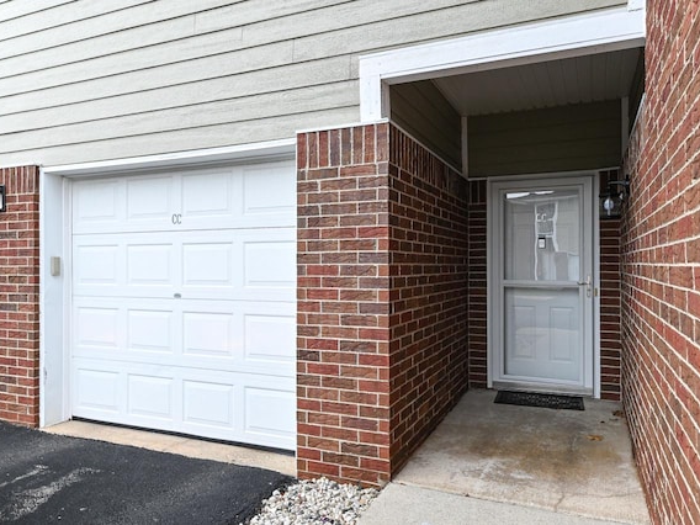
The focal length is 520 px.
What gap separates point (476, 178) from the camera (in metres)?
4.95

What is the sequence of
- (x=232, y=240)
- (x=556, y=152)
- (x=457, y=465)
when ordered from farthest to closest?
(x=556, y=152), (x=232, y=240), (x=457, y=465)

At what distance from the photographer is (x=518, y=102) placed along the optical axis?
452cm

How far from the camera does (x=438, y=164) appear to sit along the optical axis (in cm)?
393

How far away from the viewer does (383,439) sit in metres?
2.91

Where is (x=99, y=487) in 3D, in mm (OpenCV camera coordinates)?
(-1471, 1321, 3070)

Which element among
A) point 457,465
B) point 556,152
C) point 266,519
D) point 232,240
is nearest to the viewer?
point 266,519

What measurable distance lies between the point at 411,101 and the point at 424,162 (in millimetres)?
416

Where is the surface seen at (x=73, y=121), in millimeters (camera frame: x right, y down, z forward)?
(-2160, -1103, 4090)

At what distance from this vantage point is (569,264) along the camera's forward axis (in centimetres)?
476

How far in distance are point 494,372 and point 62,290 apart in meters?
3.92

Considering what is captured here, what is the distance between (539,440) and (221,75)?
329 centimetres

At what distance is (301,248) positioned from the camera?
3141 mm

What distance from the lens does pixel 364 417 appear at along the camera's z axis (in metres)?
2.96

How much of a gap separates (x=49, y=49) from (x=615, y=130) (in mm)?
4725

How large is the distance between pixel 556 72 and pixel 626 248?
139cm

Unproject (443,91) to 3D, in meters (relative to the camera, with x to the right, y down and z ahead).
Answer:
(0.76, -1.40, 4.22)

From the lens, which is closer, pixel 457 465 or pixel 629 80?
pixel 457 465

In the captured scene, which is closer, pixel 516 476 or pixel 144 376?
pixel 516 476

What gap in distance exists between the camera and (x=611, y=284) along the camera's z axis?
14.8 ft

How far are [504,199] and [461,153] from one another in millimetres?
616

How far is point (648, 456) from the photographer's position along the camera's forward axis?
250 centimetres

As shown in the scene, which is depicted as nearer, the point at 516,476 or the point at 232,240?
the point at 516,476
